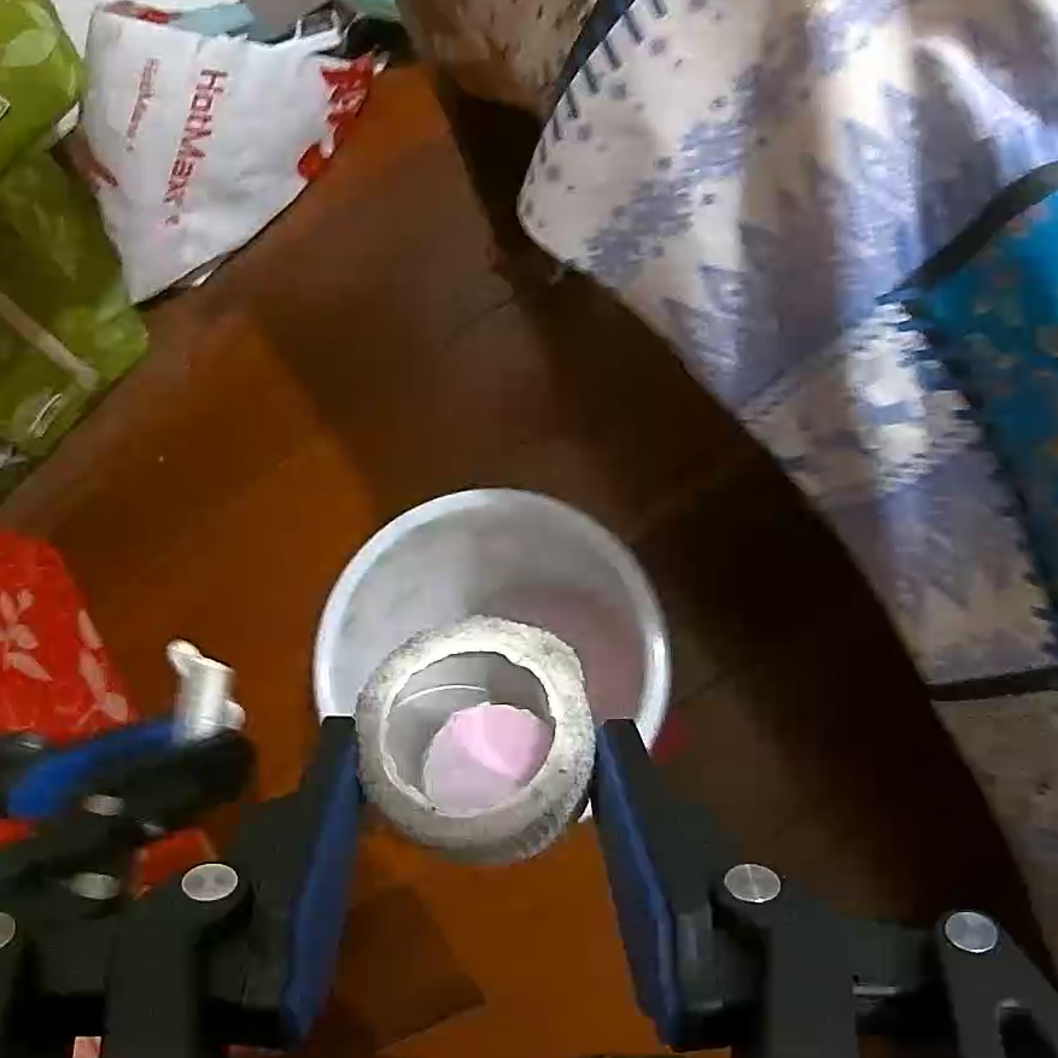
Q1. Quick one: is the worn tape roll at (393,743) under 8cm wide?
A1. yes

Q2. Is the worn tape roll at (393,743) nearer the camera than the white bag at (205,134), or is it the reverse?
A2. the worn tape roll

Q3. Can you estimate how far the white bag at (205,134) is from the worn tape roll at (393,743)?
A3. approximately 69.7cm

